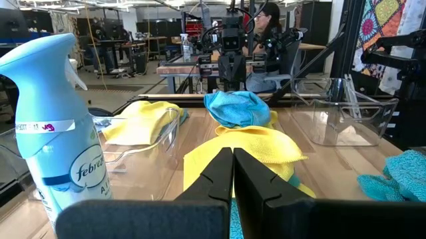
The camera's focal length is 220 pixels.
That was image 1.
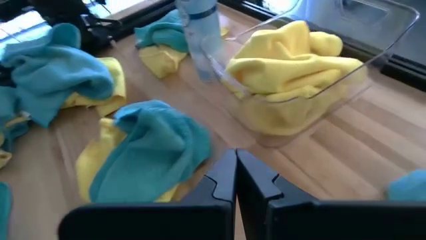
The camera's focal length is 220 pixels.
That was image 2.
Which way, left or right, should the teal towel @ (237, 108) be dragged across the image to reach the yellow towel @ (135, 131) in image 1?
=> left
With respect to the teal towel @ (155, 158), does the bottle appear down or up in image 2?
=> up
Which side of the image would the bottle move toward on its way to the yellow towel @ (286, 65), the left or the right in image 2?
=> right
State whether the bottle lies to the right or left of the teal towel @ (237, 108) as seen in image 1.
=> left
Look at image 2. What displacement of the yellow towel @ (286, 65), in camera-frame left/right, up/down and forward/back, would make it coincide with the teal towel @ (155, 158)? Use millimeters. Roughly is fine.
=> left: 155 mm, down: 111 mm, back: 7 mm
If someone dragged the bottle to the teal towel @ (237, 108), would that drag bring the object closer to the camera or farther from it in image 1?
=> farther
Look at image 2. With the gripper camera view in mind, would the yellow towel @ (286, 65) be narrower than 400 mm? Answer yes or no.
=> yes
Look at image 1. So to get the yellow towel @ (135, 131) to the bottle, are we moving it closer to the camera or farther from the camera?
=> closer
